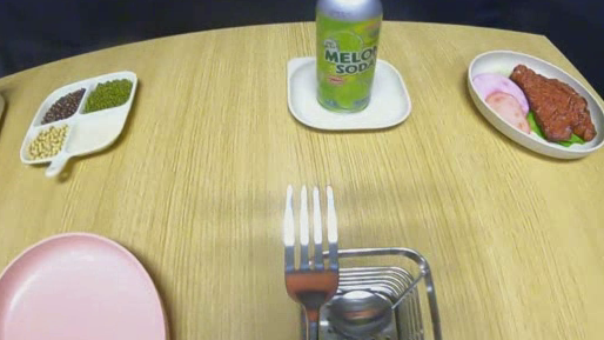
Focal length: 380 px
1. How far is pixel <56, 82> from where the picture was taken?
55.0 centimeters
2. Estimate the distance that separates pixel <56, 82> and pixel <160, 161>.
34.7 centimeters
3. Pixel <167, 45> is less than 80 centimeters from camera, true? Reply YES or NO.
YES
